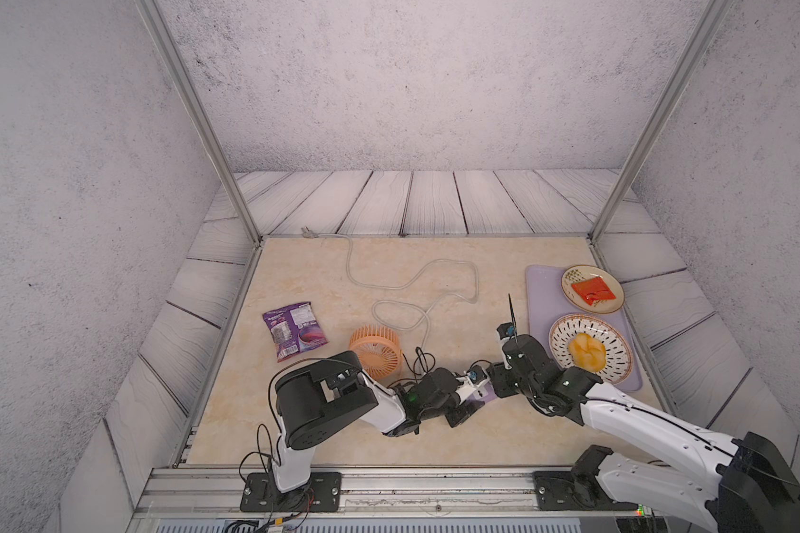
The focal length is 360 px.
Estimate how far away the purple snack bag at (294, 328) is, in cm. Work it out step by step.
Opposite edges: (271, 337), (318, 319)
Real span ≈ 13.0 cm
Apparent span = √((318 - 271)² + (337 - 319)²) = 50 px
Distance from the camera = focal length · real span / apparent span = 360 · 13.0 / 50 = 93.6 cm
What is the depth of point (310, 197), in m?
1.16
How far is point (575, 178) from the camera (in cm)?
109.9
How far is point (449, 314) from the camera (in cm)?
103.4
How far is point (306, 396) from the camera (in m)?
0.49
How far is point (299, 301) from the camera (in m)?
1.05
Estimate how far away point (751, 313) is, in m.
0.71
